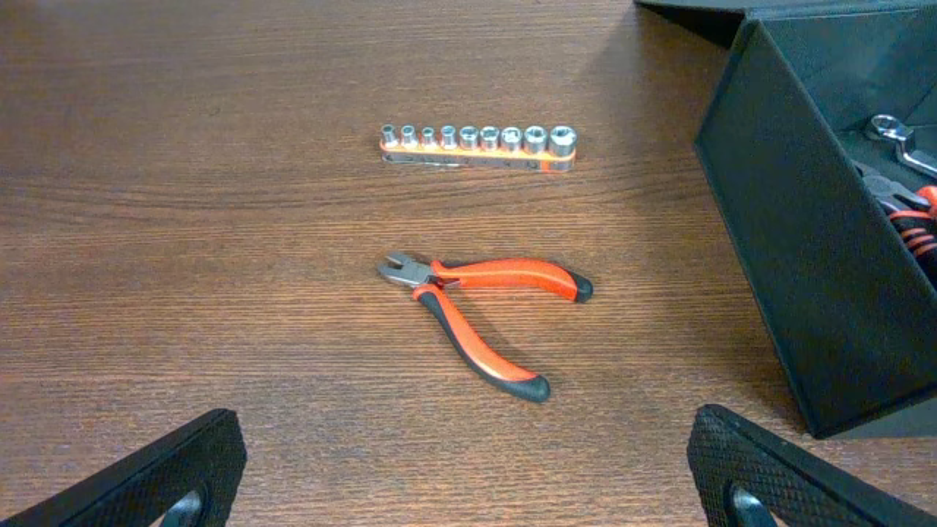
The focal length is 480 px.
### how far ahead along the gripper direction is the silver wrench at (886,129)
21.0 centimetres.

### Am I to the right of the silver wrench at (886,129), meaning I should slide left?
No.

